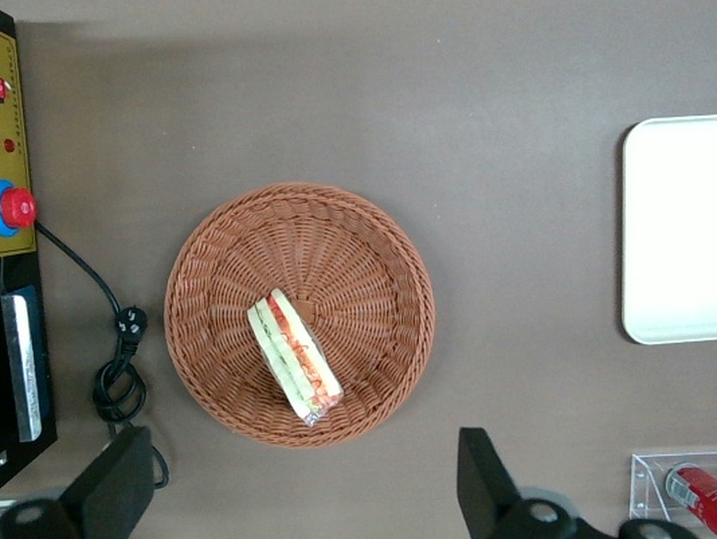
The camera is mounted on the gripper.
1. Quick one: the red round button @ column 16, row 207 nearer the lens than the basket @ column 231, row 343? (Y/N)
Y
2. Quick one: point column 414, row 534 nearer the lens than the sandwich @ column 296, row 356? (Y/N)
N
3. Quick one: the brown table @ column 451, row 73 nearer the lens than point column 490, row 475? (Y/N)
N
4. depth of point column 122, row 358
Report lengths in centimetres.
Point column 122, row 358 sits about 60.0 cm away.
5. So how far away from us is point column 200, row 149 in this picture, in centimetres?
Maybe 58.8 cm.
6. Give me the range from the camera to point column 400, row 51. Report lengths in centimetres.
Maybe 58.3 cm.
